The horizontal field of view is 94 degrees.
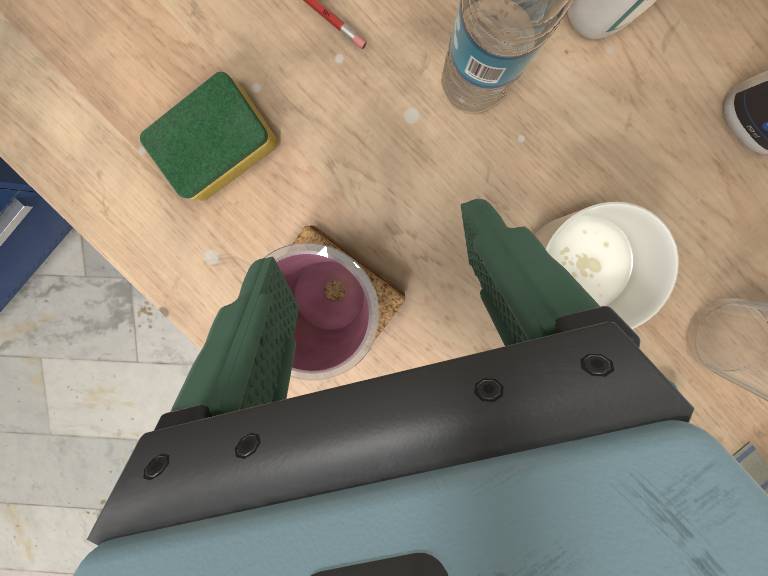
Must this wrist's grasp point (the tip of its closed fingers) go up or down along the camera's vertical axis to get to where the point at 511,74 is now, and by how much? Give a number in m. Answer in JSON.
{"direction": "up", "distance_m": 0.126}

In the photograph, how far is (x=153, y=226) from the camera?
0.347 meters

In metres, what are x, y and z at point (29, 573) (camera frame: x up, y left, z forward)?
(-1.190, 1.478, 1.500)

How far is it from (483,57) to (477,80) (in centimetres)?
3.0

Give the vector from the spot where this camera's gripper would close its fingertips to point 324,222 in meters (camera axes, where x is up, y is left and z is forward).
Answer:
(0.049, 0.052, 0.186)

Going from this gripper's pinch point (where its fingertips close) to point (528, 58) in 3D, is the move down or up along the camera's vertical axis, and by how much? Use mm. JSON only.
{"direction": "up", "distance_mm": 125}

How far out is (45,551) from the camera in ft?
4.851

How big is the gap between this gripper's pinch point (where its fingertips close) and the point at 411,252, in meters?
0.190

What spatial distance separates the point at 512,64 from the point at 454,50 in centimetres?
4.4

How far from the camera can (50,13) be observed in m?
0.321

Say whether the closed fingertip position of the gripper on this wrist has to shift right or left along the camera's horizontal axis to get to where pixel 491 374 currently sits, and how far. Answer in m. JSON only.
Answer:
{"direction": "right", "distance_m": 0.023}

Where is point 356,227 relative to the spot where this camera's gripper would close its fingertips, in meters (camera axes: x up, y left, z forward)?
(0.044, 0.021, 0.185)

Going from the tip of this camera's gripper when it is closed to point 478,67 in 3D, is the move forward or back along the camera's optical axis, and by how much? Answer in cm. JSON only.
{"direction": "forward", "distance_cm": 7.5}

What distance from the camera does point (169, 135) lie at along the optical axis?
30.2 centimetres

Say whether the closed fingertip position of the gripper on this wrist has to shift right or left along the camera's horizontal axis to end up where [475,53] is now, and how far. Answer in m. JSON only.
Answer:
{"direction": "right", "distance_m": 0.059}

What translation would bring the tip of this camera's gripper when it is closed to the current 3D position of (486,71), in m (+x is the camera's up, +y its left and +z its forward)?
(0.125, -0.069, 0.075)

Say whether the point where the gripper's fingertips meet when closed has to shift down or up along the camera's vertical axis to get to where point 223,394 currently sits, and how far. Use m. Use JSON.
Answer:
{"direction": "down", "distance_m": 0.039}

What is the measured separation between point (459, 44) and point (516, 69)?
3.9 centimetres

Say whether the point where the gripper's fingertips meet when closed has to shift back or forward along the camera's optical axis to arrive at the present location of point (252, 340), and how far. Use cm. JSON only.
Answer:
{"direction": "back", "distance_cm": 4.5}

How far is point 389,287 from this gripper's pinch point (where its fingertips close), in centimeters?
16.5
